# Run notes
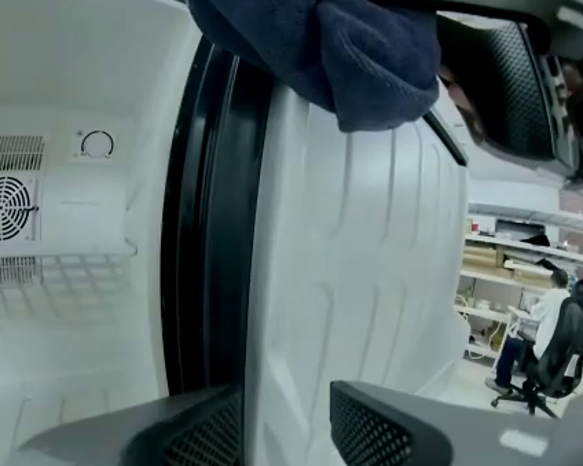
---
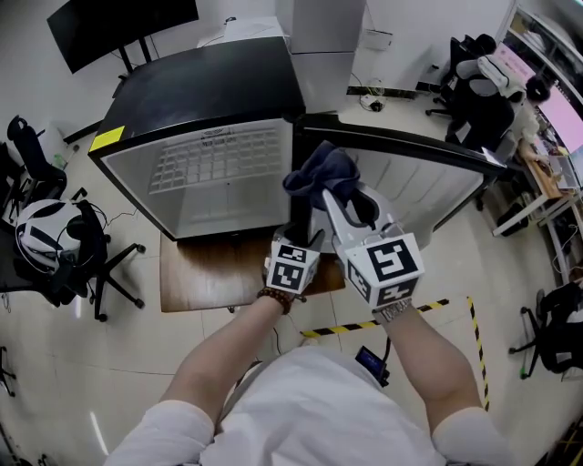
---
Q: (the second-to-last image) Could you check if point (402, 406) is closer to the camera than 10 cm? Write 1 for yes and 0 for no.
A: 1
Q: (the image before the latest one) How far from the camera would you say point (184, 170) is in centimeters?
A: 9.3 cm
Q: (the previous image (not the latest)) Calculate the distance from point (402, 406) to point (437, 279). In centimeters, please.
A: 23.1 cm
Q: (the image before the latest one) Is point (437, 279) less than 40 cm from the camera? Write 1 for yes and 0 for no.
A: 1
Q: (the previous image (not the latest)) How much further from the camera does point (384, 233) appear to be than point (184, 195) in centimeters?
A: 8.6 cm
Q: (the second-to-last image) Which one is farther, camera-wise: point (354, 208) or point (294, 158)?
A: point (354, 208)
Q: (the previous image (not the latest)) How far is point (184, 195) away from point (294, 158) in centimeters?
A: 5.8 cm
